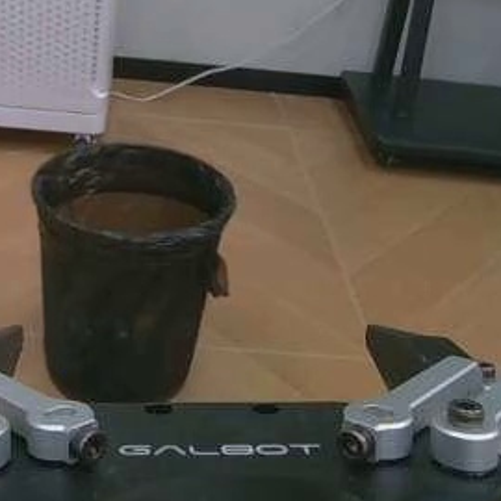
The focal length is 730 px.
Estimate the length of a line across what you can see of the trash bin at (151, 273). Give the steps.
Real size ≈ 20.4 cm
Opposite edges: (42, 270), (224, 275)
Apparent size = √((224 − 42)² + (275 − 270)²) = 182 px
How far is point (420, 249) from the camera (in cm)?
130.8
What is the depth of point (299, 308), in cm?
111.3
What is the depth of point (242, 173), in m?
1.496
